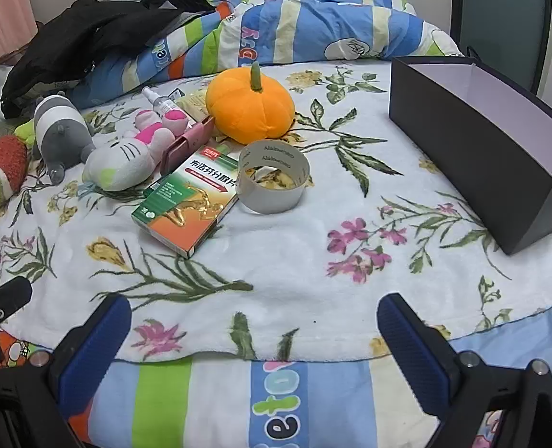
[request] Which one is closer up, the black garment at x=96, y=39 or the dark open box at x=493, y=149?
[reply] The dark open box is the nearer one.
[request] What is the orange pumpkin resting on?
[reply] The orange pumpkin is resting on a white floral cloth.
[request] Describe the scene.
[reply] A white floral cloth is spread over colourful striped bedding, with a group of small items on its left side and a dark open box on the right. Black fabric lies at the back left, and dark gripper fingers show at the bottom.
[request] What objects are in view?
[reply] Plush pumpkin, book, roll of tape, soft toys, dark open box, black fabric, floral cloth, striped bedding.
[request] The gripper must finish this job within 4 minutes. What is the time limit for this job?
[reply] The time limit is 4 minutes.
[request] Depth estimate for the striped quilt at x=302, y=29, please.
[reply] Estimated at 61 centimetres.
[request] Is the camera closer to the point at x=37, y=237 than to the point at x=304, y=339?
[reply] No
